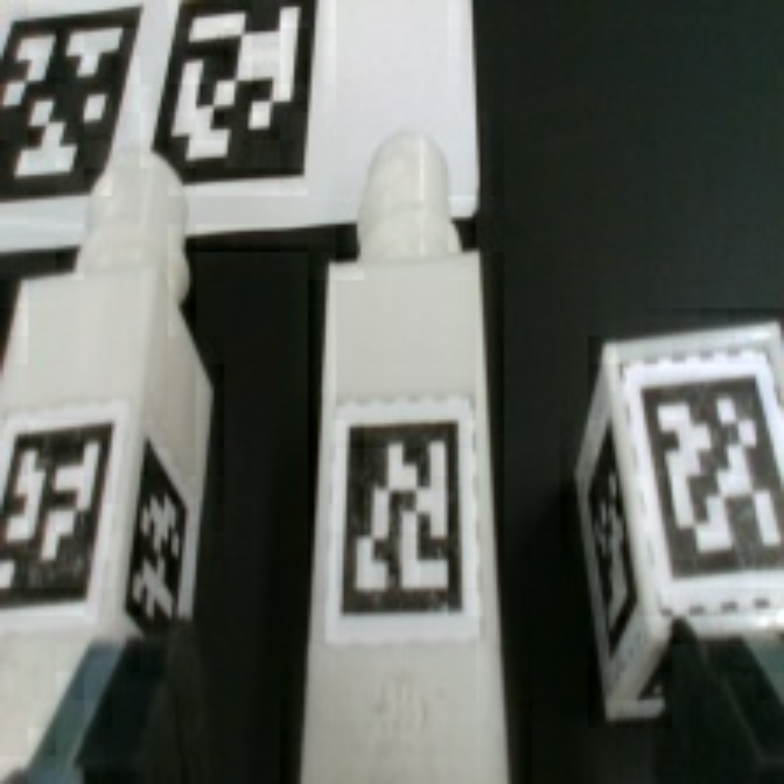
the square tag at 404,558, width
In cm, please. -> 2.4
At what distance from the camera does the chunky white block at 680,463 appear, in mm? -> 92
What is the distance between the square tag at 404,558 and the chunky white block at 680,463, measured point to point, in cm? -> 4.7
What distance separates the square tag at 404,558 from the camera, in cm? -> 9.1
